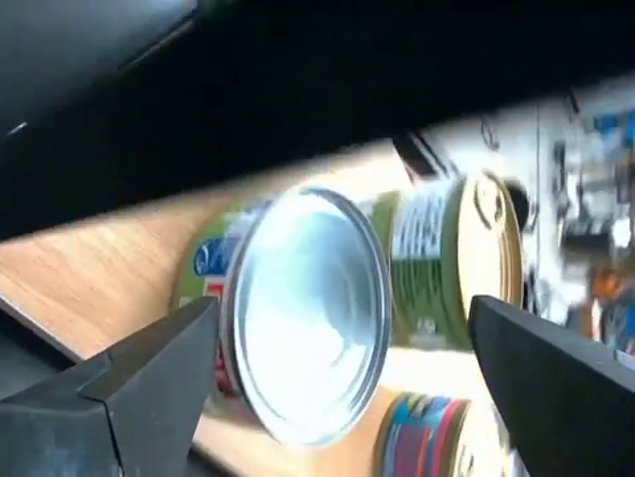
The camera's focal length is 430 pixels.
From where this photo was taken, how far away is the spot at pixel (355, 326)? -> 17.3cm
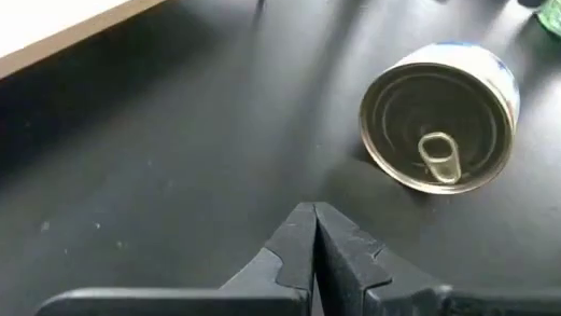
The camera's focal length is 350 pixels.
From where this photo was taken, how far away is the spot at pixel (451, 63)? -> 16.2cm
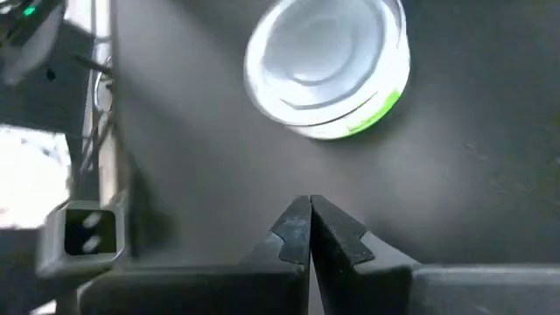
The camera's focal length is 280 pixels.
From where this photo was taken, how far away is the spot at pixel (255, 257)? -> 6.1cm
